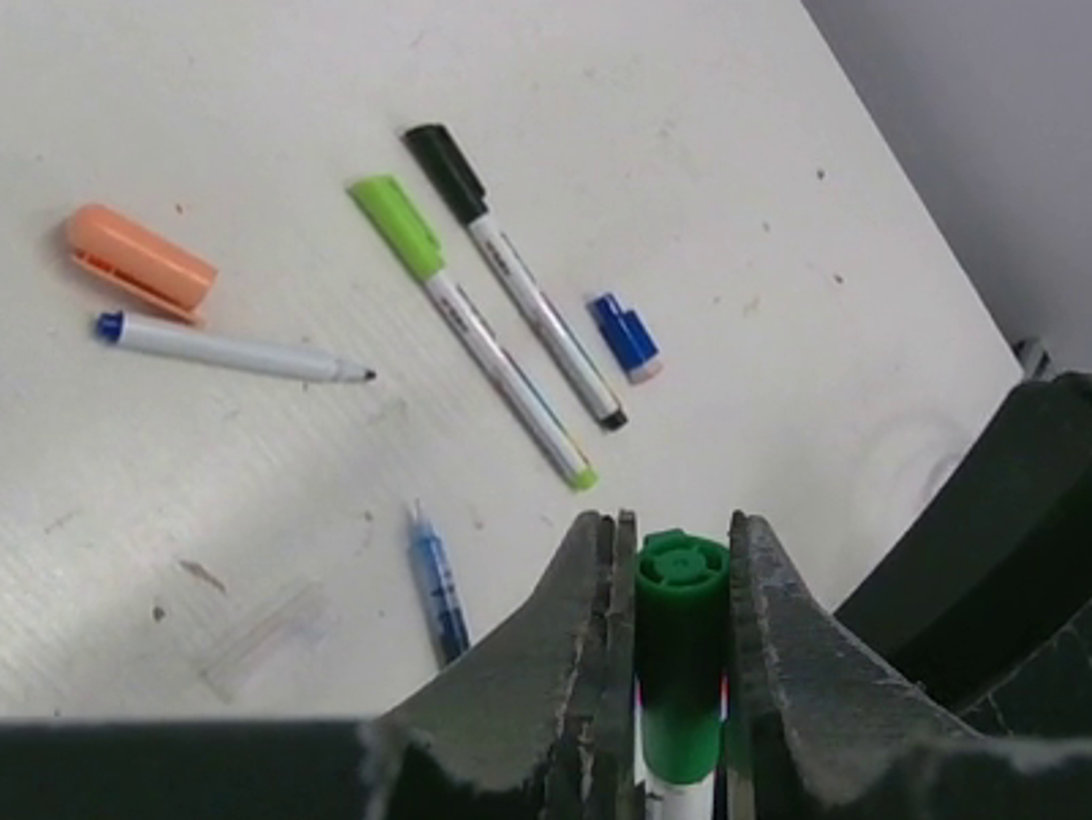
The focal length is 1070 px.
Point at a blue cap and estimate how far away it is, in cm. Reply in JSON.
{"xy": [622, 330], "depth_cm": 44.5}
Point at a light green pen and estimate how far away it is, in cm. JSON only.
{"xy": [379, 194], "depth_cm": 38.2}
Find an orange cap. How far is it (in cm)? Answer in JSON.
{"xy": [115, 249], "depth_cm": 30.4}
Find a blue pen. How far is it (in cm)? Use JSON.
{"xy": [428, 557], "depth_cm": 36.1}
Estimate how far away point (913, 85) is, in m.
0.674
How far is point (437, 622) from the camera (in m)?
0.359
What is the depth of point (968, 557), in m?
0.171
